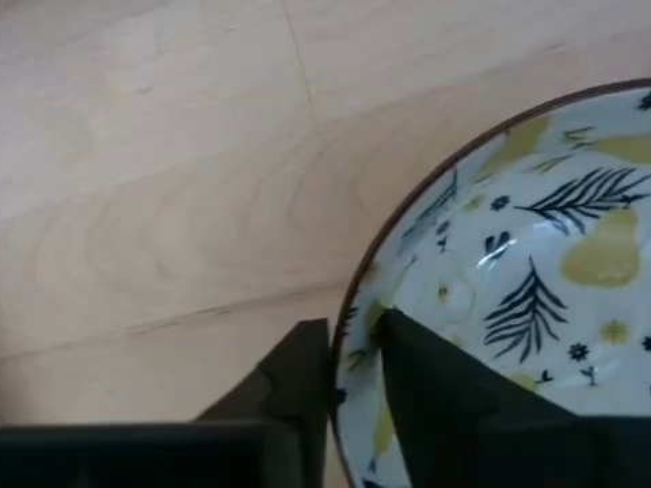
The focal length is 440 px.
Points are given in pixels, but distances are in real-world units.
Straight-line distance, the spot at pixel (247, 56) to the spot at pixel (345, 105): 3.2 centimetres.
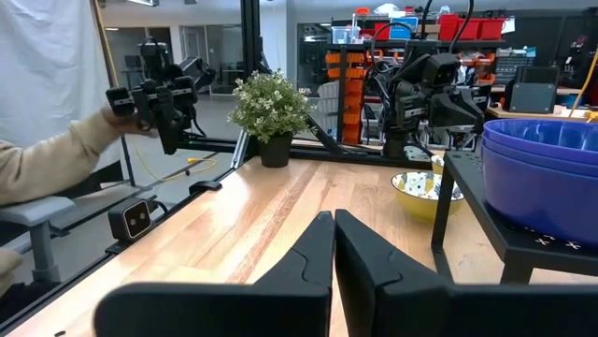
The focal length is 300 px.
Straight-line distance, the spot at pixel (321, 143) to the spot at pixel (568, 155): 72.1 centimetres.
